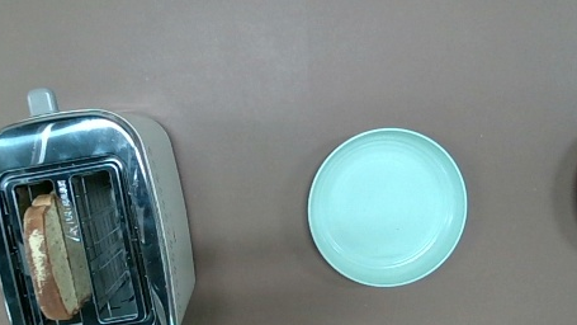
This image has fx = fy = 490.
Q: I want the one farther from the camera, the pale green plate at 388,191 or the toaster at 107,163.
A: The pale green plate, it's more distant.
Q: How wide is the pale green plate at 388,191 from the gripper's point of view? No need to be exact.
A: roughly 20 cm
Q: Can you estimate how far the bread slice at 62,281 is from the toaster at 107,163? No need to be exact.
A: About 11 cm.
